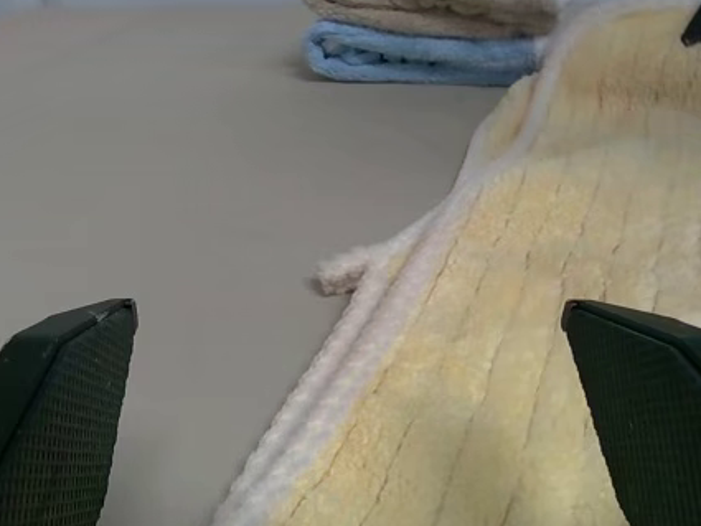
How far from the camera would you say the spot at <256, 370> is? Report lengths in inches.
Close to 7.1 inches.
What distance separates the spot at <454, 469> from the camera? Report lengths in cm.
Depth: 13.9 centimetres.
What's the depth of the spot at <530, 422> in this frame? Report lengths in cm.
Estimated at 14.9 centimetres.
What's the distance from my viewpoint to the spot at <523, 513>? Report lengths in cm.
Around 13.0 centimetres.
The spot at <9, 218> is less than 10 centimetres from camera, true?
No
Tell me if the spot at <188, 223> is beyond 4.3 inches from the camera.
Yes
